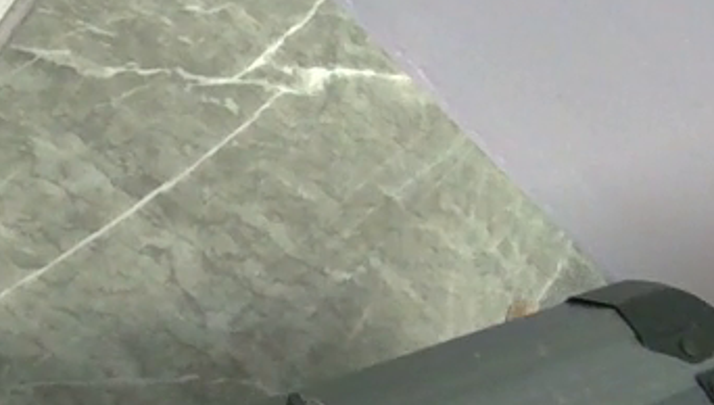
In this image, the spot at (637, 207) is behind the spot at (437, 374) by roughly 32.2 centimeters.
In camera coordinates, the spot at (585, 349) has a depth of 26.4 centimeters.
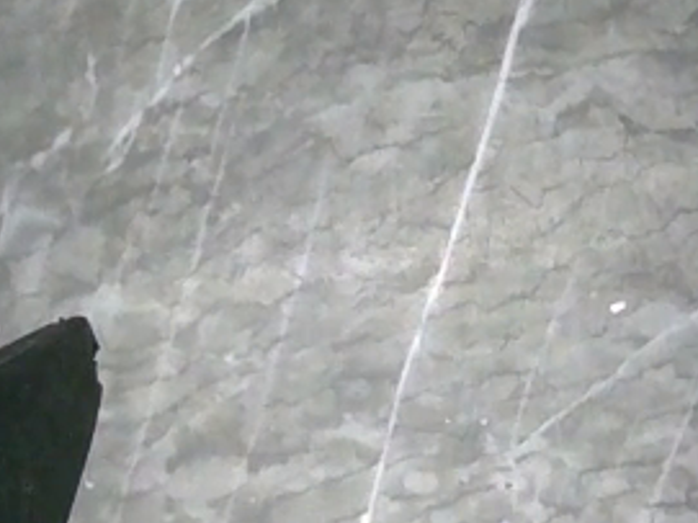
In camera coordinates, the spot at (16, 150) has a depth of 36.5 centimeters.
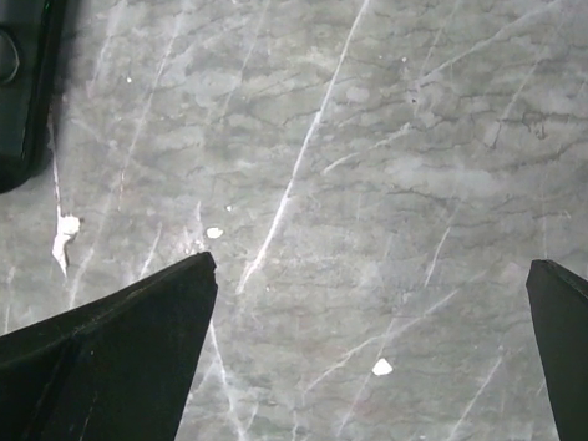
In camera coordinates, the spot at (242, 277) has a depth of 27.9 centimeters.
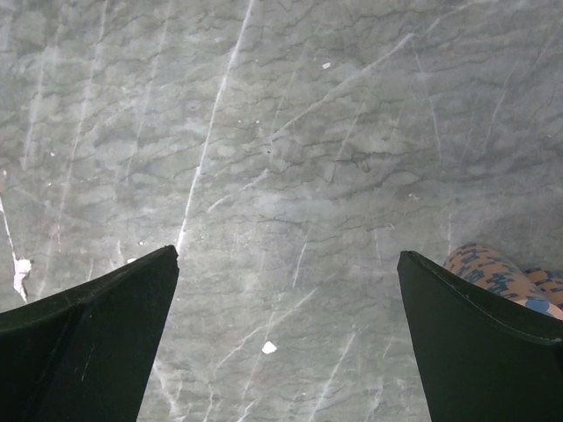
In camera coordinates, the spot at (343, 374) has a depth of 25.7 centimeters.
